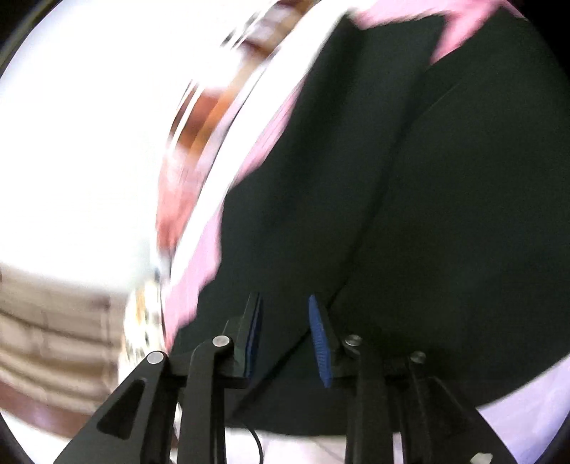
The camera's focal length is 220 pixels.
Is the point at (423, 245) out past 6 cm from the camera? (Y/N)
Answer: Y
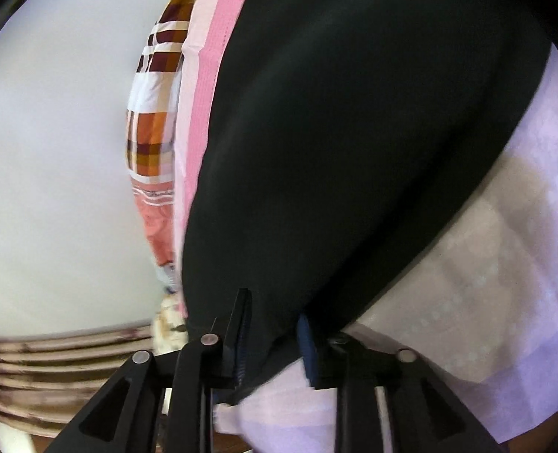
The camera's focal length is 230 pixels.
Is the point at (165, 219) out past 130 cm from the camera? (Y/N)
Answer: N
